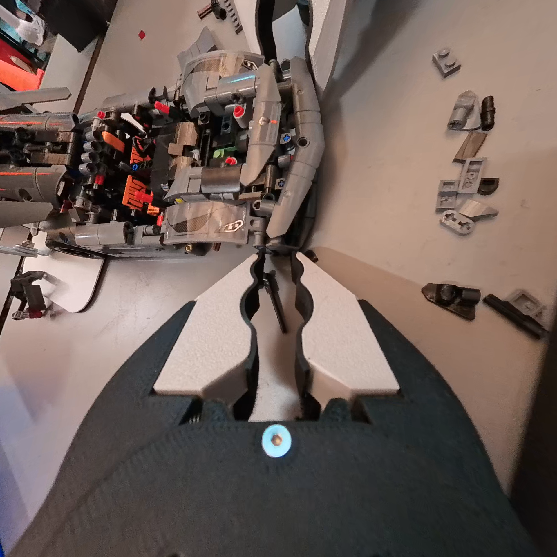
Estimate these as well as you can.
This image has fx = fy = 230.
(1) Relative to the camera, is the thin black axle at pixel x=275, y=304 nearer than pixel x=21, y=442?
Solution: yes
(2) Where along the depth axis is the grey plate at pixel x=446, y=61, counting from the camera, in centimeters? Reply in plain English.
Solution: The grey plate at pixel x=446, y=61 appears at a camera distance of 13.0 cm.
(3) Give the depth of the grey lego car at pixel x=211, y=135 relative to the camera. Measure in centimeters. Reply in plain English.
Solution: The distance from the camera to the grey lego car at pixel x=211, y=135 is 15.0 cm.
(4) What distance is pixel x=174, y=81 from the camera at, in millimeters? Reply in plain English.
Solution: The camera is separated from pixel x=174, y=81 by 242 mm.
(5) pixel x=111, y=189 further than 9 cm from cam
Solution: yes
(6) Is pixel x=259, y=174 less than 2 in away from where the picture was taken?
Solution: no
